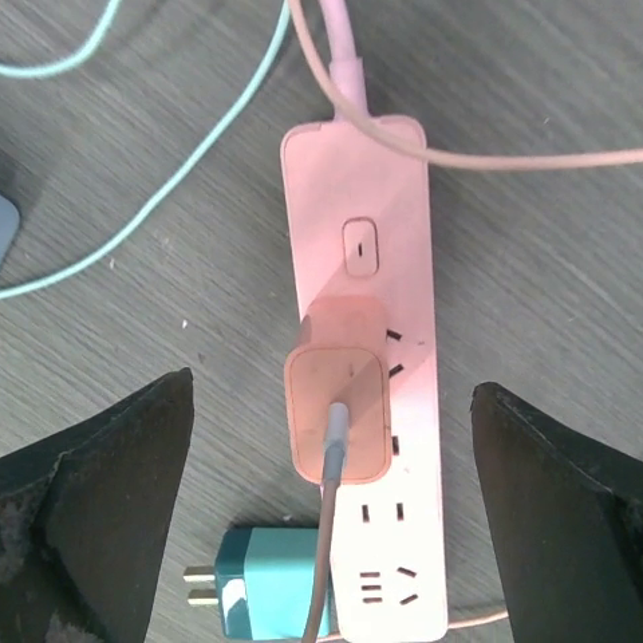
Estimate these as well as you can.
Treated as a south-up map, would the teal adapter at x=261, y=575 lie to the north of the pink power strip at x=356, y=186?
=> yes
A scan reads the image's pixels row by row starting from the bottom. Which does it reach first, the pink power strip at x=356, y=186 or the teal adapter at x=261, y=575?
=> the teal adapter
